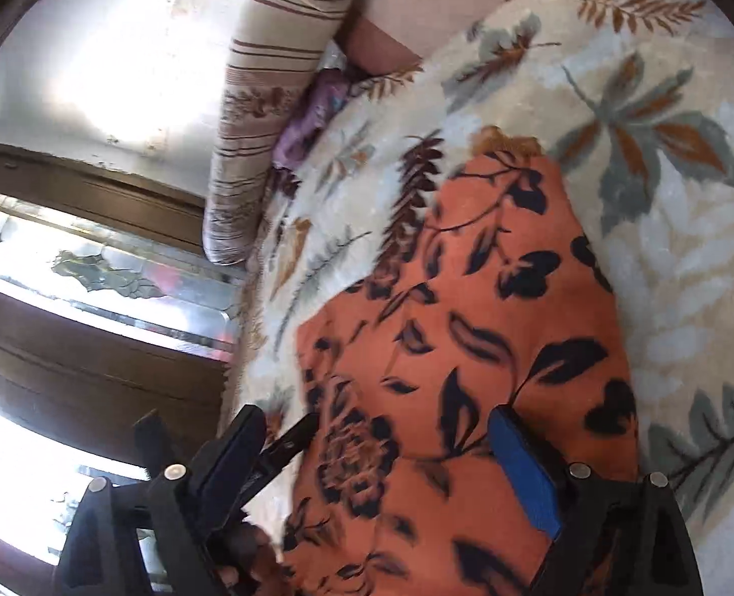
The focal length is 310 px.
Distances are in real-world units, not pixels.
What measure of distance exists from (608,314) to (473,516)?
0.306 ft

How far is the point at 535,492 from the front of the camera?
0.066m

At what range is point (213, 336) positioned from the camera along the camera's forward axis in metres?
0.979

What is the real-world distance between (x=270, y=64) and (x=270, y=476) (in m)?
0.484

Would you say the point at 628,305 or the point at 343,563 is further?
the point at 343,563

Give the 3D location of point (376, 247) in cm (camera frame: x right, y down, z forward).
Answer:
(1.0, -5.3, 32.1)

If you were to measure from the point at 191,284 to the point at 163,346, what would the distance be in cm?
24.5

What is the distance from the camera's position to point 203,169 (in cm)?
100.4

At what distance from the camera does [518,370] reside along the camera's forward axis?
0.355 ft

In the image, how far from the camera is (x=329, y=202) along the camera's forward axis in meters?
0.445

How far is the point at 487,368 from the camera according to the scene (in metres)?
0.120

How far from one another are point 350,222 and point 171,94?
34.45 inches

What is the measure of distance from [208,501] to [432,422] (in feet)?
0.337

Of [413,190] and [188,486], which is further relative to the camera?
[413,190]

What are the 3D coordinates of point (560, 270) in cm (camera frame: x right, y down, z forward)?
(7.5, -1.2, 10.5)

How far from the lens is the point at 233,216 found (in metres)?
0.630

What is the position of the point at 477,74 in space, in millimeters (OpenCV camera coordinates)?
(118, -247, 261)

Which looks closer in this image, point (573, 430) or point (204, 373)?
point (573, 430)

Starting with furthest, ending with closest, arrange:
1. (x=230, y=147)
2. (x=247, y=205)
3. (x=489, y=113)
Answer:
(x=247, y=205) > (x=230, y=147) > (x=489, y=113)

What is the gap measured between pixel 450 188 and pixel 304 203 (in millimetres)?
412

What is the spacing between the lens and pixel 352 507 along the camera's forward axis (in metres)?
0.154

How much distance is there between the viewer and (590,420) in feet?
0.258

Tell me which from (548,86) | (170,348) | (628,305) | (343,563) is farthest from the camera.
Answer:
(170,348)
